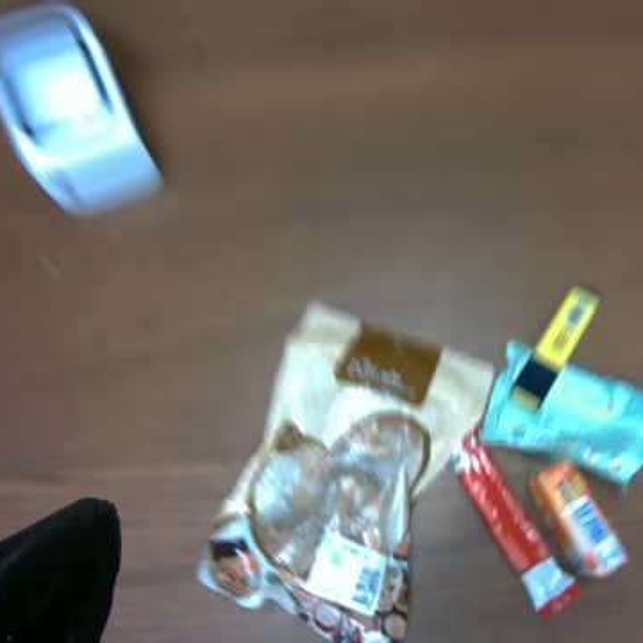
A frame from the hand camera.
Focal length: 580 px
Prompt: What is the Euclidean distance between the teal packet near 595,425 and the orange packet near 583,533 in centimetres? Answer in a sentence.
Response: The straight-line distance between the teal packet near 595,425 and the orange packet near 583,533 is 8.1cm.

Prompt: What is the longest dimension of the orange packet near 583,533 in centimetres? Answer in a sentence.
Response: The real-world length of the orange packet near 583,533 comes to approximately 7.4cm.

